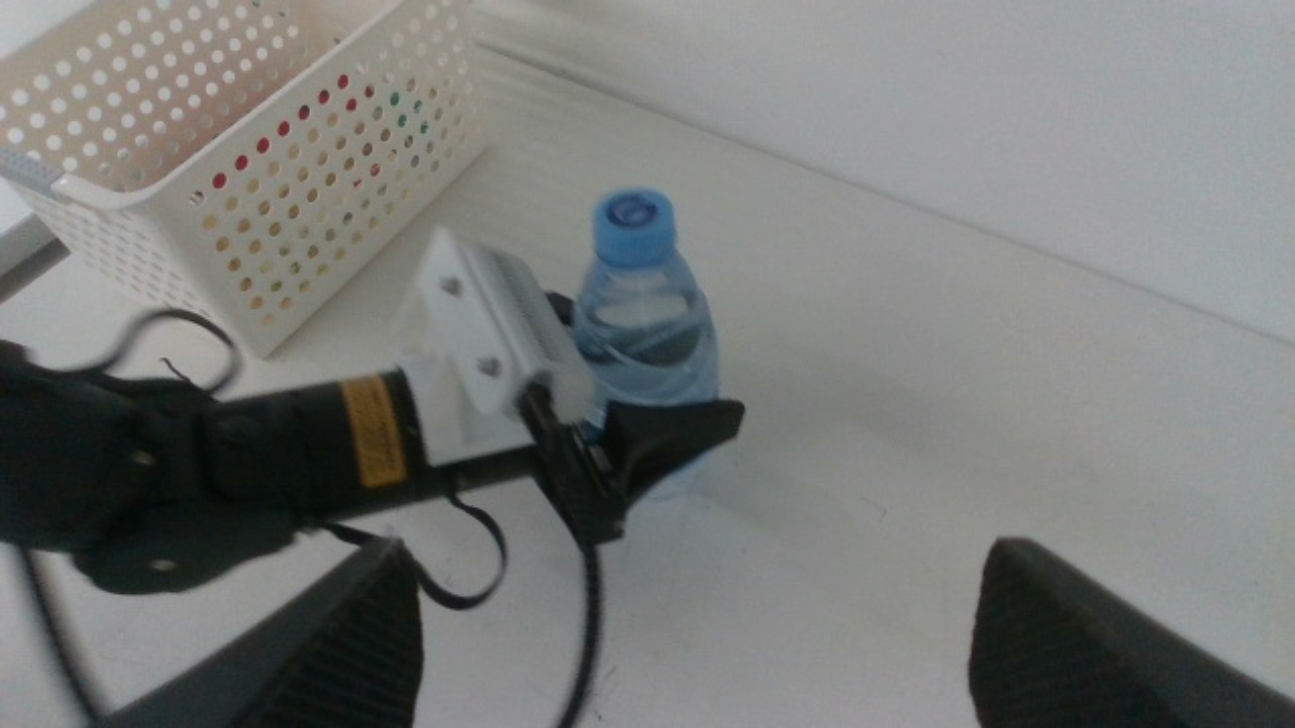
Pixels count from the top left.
Operator: If the image is revealed gradually from the bottom up, which of the blue cap at column 636, row 211 or the bottle at column 644, row 330 appears first?
Robot: The bottle.
Operator: Which of the blue cap at column 636, row 211 or the bottle at column 644, row 330 would a wiper moving downward from the image's top border reach sooner?
Robot: The blue cap.
